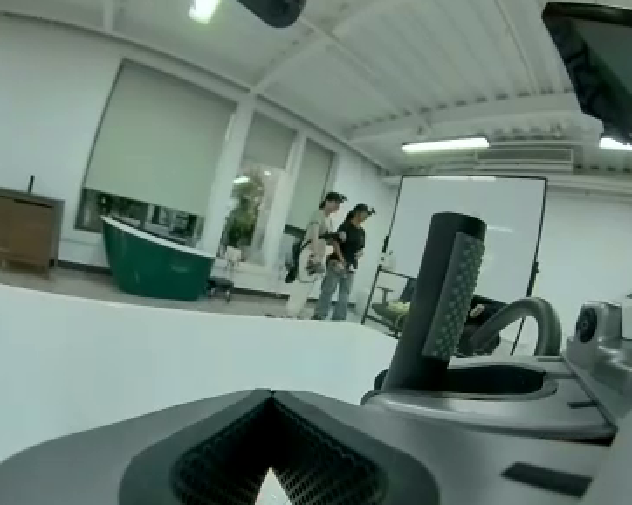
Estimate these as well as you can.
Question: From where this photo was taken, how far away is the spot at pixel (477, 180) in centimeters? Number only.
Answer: 186

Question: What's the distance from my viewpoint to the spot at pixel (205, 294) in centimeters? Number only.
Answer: 286

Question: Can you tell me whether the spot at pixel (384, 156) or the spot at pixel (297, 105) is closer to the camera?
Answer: spot at pixel (297, 105)

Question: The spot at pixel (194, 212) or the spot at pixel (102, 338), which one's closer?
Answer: spot at pixel (102, 338)

